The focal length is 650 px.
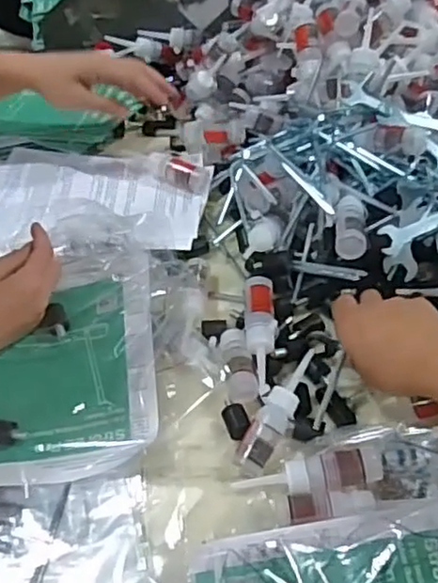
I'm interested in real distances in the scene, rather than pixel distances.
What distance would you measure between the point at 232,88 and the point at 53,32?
262 millimetres

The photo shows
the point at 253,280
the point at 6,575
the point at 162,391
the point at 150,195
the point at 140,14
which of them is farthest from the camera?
the point at 140,14

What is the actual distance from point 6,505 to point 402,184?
0.43 m

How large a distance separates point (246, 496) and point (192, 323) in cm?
15.5

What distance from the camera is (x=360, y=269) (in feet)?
1.93

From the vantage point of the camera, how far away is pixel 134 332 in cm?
56.8

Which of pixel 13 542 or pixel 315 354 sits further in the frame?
pixel 315 354

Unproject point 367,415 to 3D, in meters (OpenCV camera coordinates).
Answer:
(0.123, 0.102, 0.542)

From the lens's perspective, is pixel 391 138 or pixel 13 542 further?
pixel 391 138

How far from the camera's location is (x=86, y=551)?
466mm

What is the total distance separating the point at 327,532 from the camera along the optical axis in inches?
17.69

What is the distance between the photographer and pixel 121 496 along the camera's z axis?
19.38 inches

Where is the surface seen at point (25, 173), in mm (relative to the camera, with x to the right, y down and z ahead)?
(-225, -137, 755)

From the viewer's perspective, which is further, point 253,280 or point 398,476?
point 253,280

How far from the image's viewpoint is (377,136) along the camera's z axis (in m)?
0.62

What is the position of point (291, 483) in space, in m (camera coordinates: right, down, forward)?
(0.054, 0.142, 0.483)

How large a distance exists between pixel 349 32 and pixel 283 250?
26.3cm

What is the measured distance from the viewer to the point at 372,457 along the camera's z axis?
1.581 ft

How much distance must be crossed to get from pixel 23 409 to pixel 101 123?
38.5cm

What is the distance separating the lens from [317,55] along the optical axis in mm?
720

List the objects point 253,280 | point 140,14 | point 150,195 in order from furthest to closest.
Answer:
1. point 140,14
2. point 150,195
3. point 253,280

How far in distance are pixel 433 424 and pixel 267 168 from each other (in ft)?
0.92

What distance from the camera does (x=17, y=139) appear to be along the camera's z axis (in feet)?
2.54
